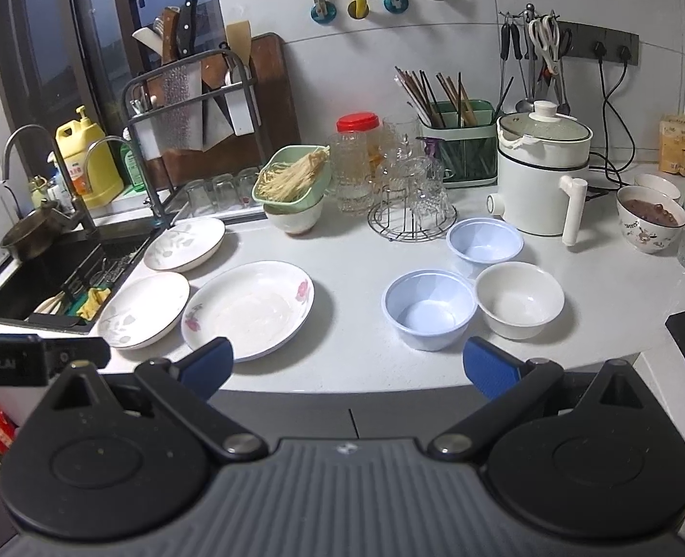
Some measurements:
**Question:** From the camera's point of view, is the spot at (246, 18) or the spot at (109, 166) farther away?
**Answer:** the spot at (109, 166)

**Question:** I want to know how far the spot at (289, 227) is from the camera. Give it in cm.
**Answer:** approx. 64.8 cm

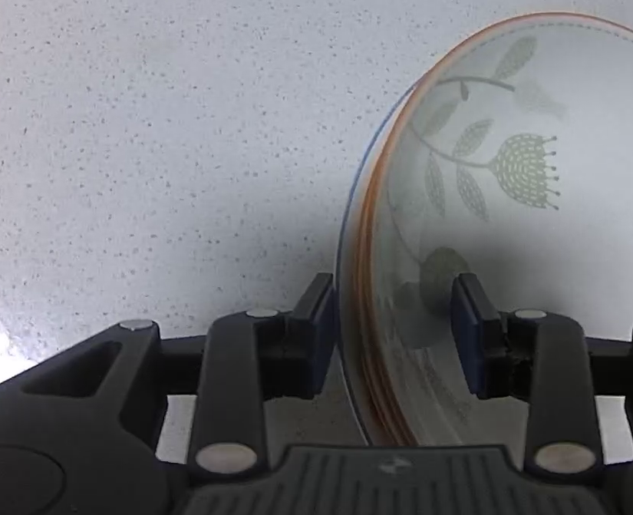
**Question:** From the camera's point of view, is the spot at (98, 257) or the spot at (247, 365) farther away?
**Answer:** the spot at (98, 257)

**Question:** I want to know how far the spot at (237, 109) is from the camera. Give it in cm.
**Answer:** approx. 19.6 cm

